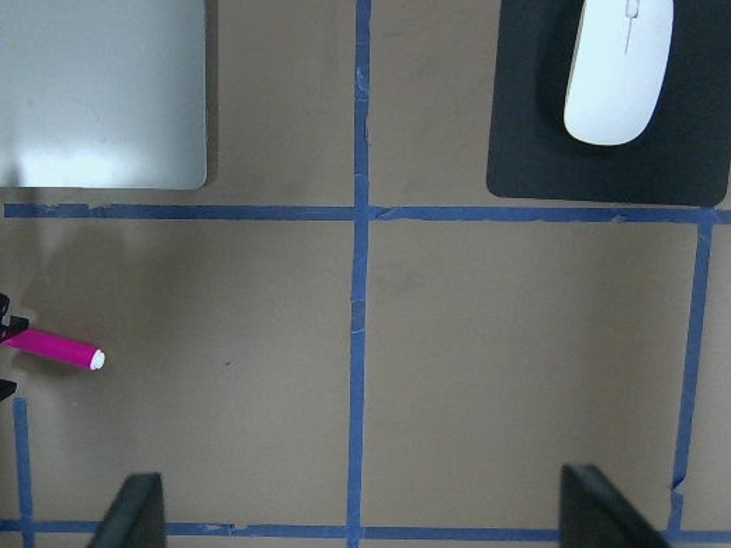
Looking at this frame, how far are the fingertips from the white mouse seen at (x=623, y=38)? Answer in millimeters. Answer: around 363 millimeters
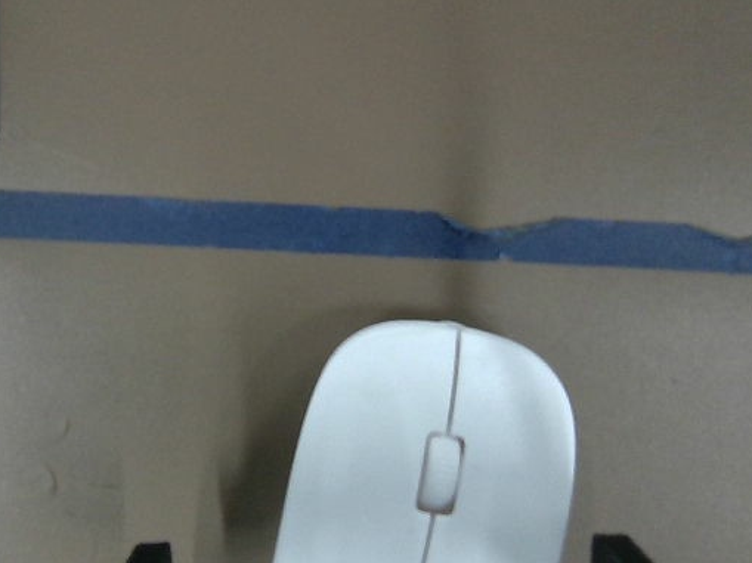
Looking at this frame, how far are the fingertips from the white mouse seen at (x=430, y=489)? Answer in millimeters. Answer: around 35 millimeters
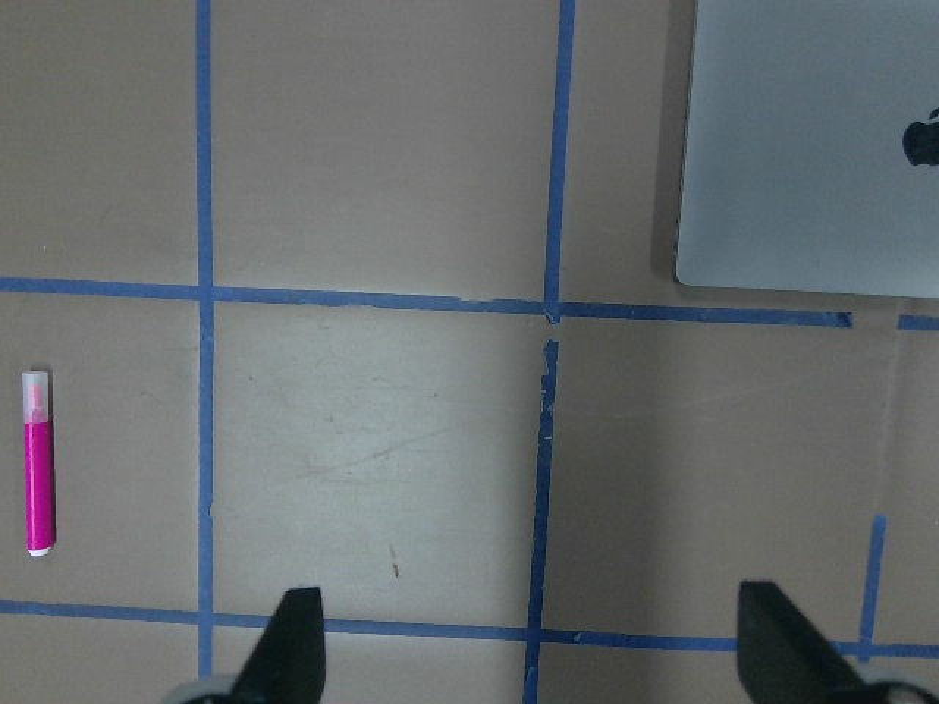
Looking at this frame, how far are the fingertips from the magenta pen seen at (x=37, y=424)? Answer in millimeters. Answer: around 450 millimeters
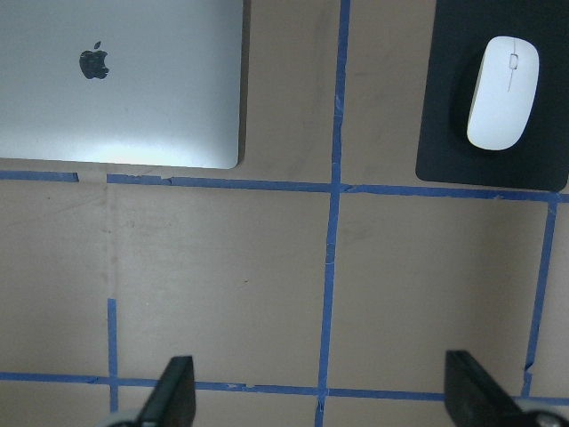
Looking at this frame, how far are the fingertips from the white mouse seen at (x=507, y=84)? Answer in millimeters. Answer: around 372 millimeters
